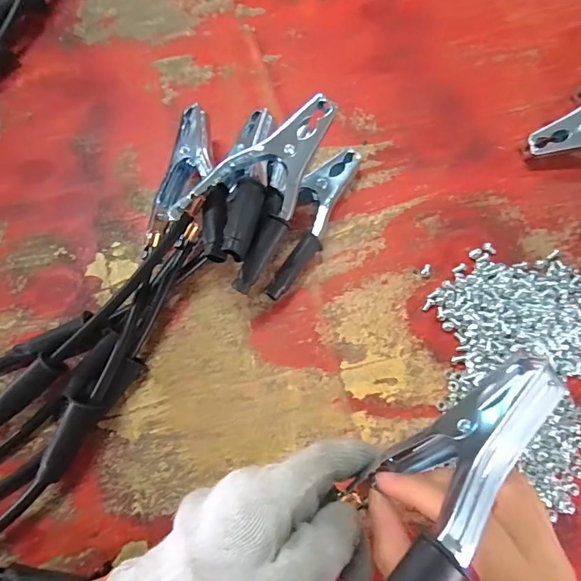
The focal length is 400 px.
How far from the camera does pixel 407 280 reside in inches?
13.39

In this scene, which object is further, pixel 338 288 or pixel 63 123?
pixel 63 123

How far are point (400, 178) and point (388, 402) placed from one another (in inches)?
7.86

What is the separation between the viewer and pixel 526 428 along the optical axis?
0.171 m

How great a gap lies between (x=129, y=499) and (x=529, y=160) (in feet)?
1.466

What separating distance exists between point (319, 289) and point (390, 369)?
0.286 feet

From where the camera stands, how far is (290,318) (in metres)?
0.330

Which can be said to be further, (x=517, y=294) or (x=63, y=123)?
(x=63, y=123)

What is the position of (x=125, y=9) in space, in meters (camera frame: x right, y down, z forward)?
(-0.171, -0.292, 0.414)

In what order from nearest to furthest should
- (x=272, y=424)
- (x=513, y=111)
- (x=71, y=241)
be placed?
(x=272, y=424) → (x=71, y=241) → (x=513, y=111)

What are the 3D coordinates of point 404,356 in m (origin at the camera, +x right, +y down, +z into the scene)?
(0.092, 0.054, 0.325)

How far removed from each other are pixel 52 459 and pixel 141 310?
0.118 m

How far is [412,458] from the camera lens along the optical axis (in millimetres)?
208

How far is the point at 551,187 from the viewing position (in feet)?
1.207

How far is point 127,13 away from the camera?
0.411 m

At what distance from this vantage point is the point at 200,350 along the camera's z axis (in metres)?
0.323

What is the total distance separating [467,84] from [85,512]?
497 mm

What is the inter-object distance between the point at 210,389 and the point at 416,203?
0.241 meters

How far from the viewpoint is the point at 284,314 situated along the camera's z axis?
331 millimetres

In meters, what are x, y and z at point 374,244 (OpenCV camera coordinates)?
(0.073, -0.040, 0.349)

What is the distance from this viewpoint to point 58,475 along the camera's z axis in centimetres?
28.3

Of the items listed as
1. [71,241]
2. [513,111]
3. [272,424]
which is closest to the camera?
[272,424]
